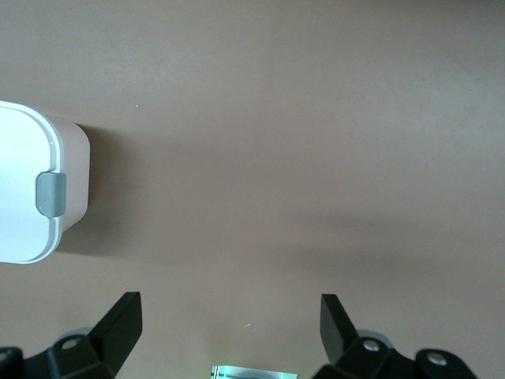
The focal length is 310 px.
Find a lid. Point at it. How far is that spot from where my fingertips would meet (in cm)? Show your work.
Where the fingertips would meet: pixel (234, 301), depth ≈ 16.4 cm
Lid: pixel (32, 179), depth ≈ 42.9 cm
Ahead = object depth - fingertip depth = 42.9 - 16.4 = 26.5 cm
Right of the fingertips ≈ -30.4 cm
Down from the fingertips ≈ -7.5 cm
Straight-line distance = √(ahead² + right² + down²) = √(26.5² + (-30.4)² + (-7.5)²) = 41.0 cm
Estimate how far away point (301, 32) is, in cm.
53.8
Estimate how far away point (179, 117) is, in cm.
56.6
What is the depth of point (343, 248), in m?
0.621
